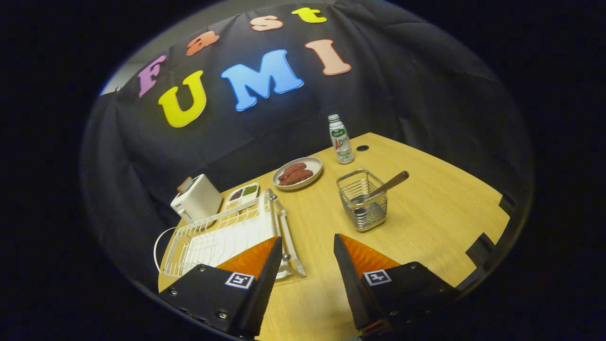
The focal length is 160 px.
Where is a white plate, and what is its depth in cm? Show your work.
Location: (312, 162)
Opposite edges: (275, 185), (321, 161)
Span in the image = sqrt((321 - 275)^2 + (185 - 161)^2) = 52 px
Real span: about 20.0 cm
Distance = focal length * real span / span in the image = 160 * 20.0 / 52 = 61.5 cm
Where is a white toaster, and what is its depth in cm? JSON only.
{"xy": [196, 204], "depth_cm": 42.9}
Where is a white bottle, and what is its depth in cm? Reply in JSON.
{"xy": [339, 138], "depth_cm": 47.6}
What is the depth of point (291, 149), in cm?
77.1
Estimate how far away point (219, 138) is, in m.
0.67
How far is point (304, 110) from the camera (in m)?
0.69
